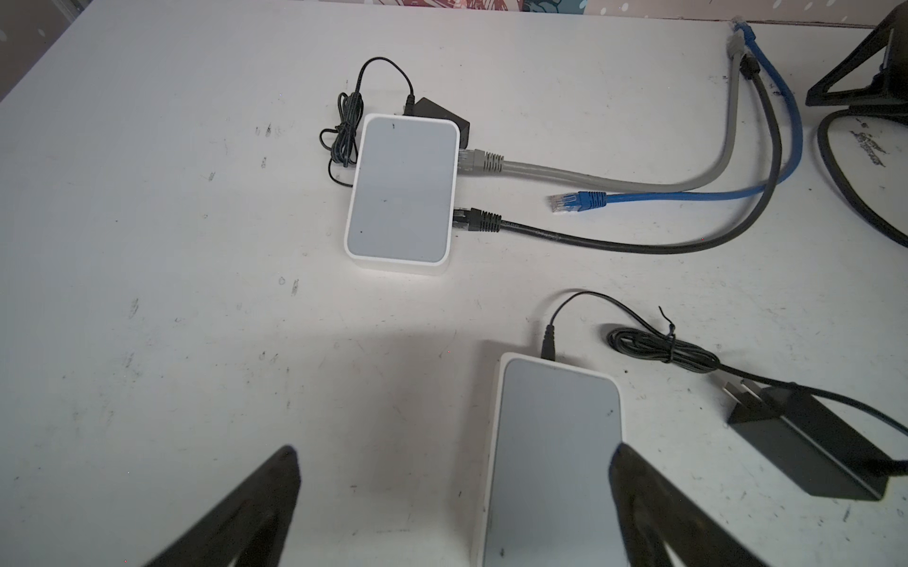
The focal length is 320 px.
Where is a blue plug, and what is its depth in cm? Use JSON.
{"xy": [571, 201], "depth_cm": 25.3}
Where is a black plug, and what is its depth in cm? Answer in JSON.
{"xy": [478, 220], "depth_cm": 22.1}
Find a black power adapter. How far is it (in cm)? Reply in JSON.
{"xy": [809, 452], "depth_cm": 16.1}
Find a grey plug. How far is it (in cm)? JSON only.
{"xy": [478, 161], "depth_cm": 23.1}
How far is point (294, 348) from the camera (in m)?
0.198
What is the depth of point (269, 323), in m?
0.204
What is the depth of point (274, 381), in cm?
18.9
